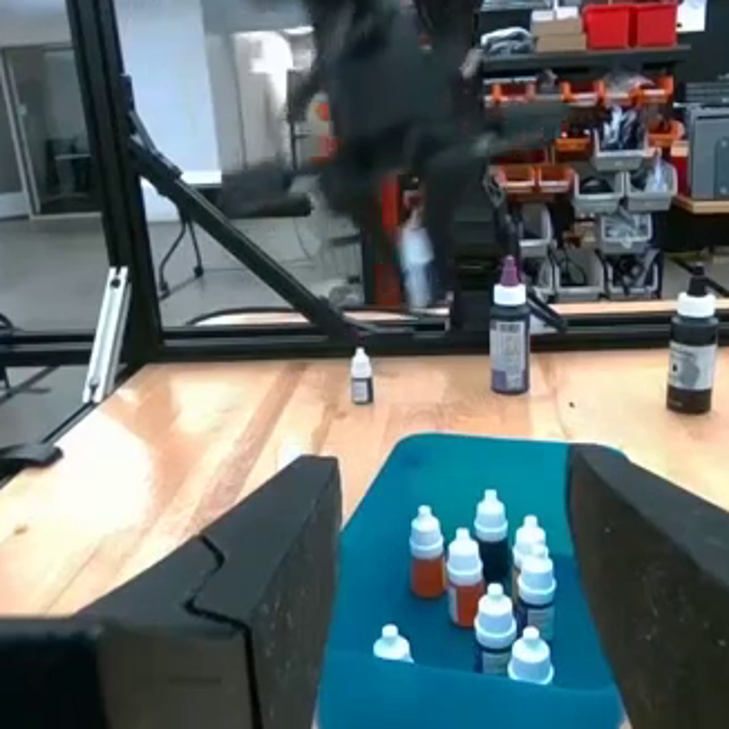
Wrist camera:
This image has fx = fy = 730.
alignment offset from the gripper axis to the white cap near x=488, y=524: 41 millimetres to the right and 169 millimetres down.
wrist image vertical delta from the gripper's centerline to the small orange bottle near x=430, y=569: 193 millimetres down.
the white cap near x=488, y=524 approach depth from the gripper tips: 233 millimetres.
